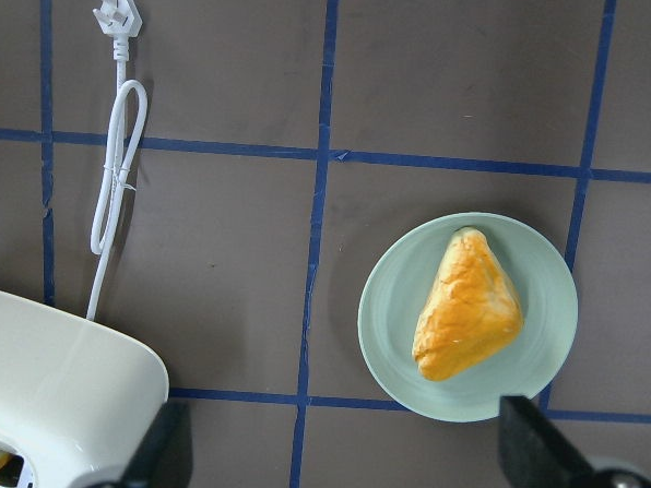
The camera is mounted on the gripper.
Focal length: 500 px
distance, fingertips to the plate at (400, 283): 31.3cm.
